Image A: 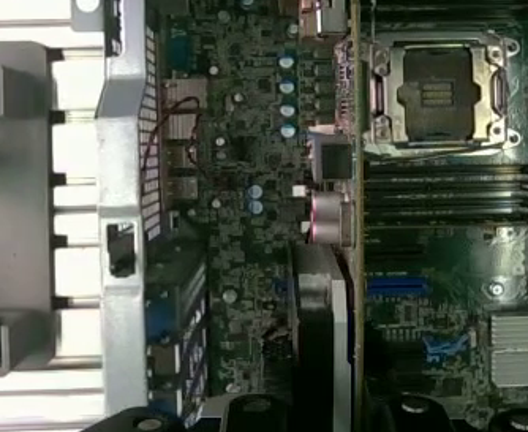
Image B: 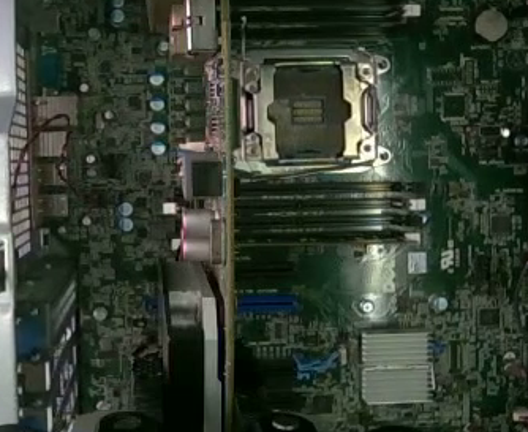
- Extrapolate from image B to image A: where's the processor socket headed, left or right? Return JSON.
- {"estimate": "right"}
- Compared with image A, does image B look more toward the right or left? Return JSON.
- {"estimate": "right"}
